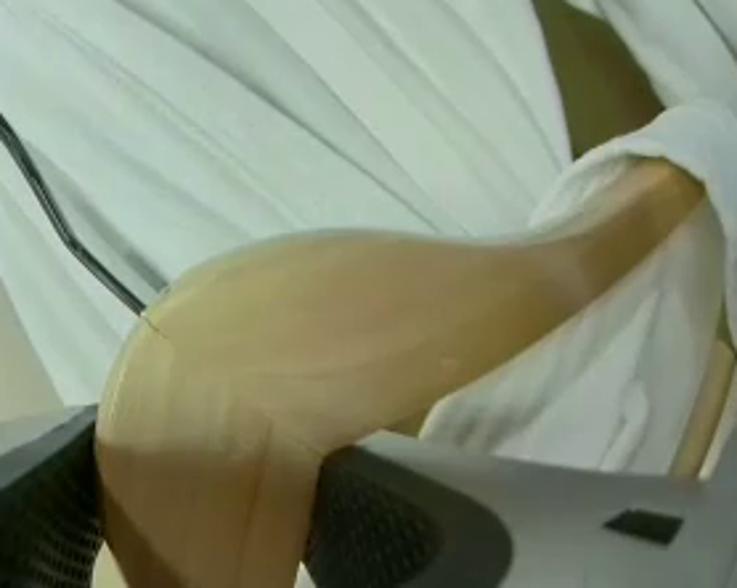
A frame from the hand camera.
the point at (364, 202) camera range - 236 mm.
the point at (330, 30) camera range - 217 mm.
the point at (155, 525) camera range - 81 mm.
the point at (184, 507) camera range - 82 mm.
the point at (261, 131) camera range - 219 mm.
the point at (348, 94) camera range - 229 mm.
